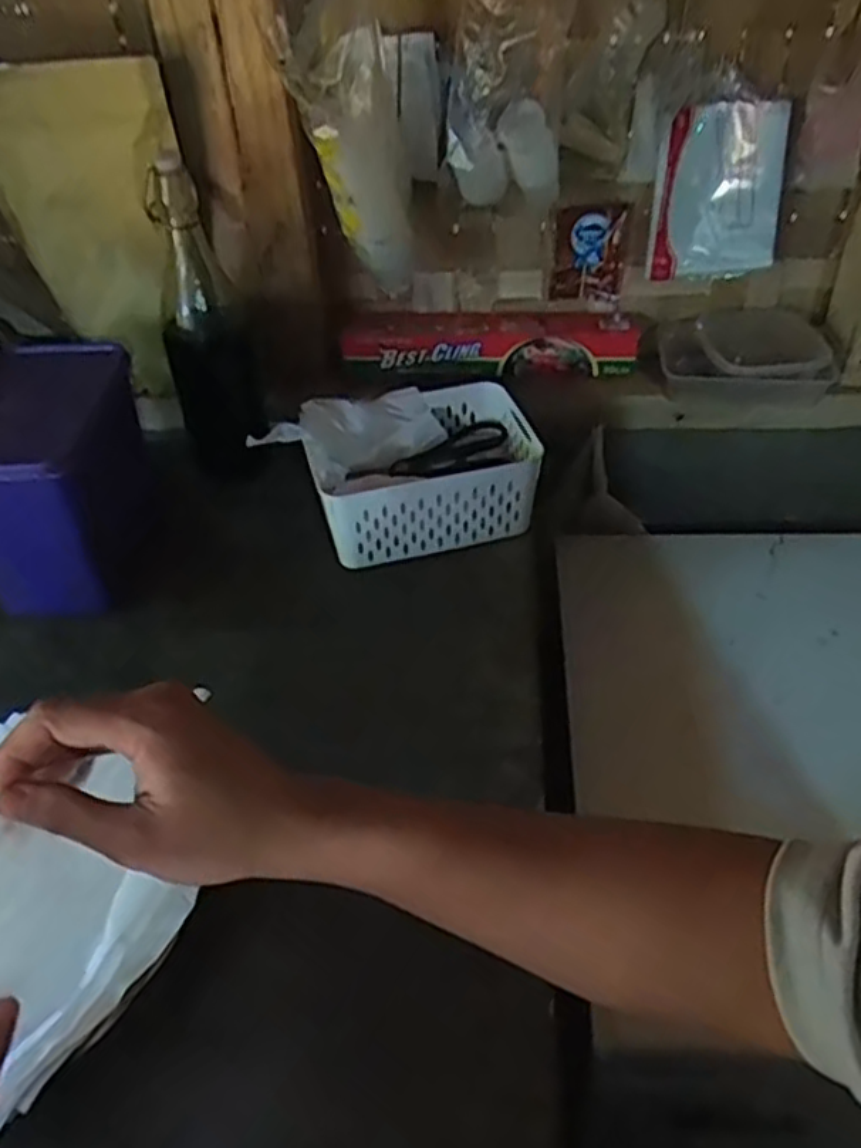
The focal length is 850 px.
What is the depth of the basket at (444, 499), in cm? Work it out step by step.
Opposite edges: (320, 498), (543, 447)
Real size ≈ 22.0 cm
Size in the image = √((543 - 320)² + (498 - 447)²) = 229 px
Distance from the camera = focal length × real size / size in the image = 850 × 22.0 / 229 = 81.7 cm
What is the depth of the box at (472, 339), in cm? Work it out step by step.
Opposite edges: (342, 339), (640, 345)
Real size ≈ 32.5 cm
Size in the image = √((640 - 342)² + (345 - 339)²) = 298 px
Distance from the camera = focal length × real size / size in the image = 850 × 32.5 / 298 = 92.7 cm
